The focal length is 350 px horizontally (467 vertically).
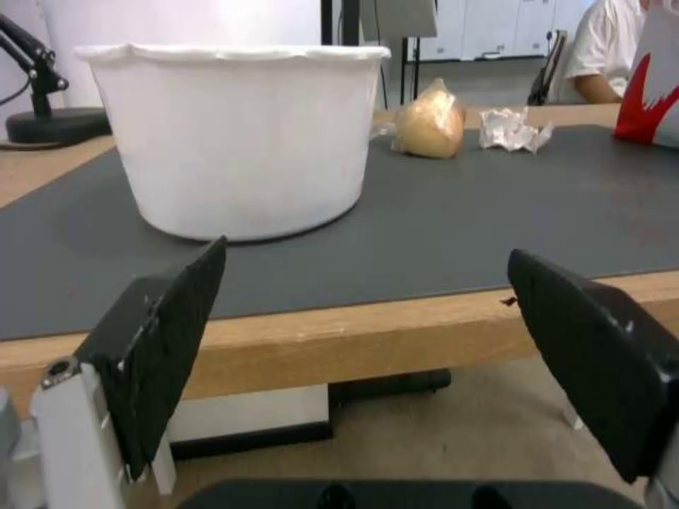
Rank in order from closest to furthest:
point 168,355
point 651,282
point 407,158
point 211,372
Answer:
1. point 168,355
2. point 211,372
3. point 651,282
4. point 407,158

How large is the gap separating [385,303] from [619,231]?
0.196 meters

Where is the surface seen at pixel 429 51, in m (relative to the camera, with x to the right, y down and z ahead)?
(0.710, -1.176, 2.657)

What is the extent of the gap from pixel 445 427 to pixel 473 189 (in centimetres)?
96.6

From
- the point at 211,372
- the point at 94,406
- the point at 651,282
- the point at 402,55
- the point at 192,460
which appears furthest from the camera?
the point at 402,55

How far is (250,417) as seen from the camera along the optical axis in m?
1.061

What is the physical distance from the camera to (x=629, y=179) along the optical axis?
1.149 feet

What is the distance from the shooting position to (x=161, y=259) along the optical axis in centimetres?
21.2

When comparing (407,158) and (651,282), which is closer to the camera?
(651,282)

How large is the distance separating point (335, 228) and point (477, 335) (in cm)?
11.7

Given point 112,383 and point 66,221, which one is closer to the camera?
point 112,383

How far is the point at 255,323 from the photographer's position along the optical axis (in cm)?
16.8

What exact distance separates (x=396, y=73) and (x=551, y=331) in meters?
2.851

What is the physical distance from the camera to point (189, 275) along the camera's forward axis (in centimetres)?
9.7

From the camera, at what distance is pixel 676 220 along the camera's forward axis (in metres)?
0.266

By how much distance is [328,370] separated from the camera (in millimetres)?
169

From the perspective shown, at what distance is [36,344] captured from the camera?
0.151m

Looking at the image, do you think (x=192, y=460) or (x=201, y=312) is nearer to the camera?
(x=201, y=312)

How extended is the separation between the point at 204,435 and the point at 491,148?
99.6cm

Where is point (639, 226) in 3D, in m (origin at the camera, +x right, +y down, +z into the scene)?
(0.227, -0.015, 0.256)

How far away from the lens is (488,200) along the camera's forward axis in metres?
0.302

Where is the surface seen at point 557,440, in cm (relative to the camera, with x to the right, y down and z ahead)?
(70.3, 45.0, 108.7)

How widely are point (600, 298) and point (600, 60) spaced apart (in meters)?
2.179
